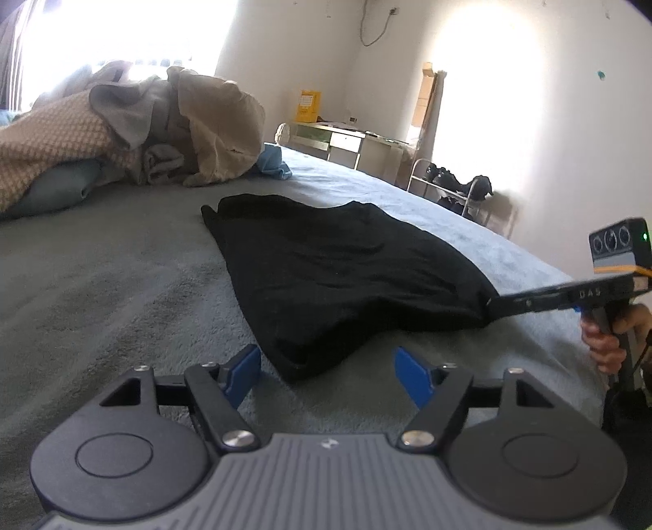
Input: At what distance from the camera does the spot at pixel <237, 255> appear? Use cm. Digits only.
Output: 25.1
Input: From the camera, how far is the spot at pixel <95, 255>? Use cm. Digits only.
Output: 22.1
Input: how far away is the spot at pixel <364, 23> from the spot at pixel <237, 255>
Use cm. Digits only.
Output: 335.1
Input: What's the 3D distance the spot at pixel <577, 255> to the spot at pixel <584, 219>? Use cm. Digits only.
Output: 21.7
Input: Let me know the depth of the spot at pixel <584, 219>. Use cm. Digits only.
Output: 129.7
Input: distance camera the spot at pixel <577, 255>
Use cm. Digits only.
Output: 135.1
Input: How far away does the spot at pixel <364, 23> sit from the point where this was shot? Use cm. Digits only.
Output: 236.4
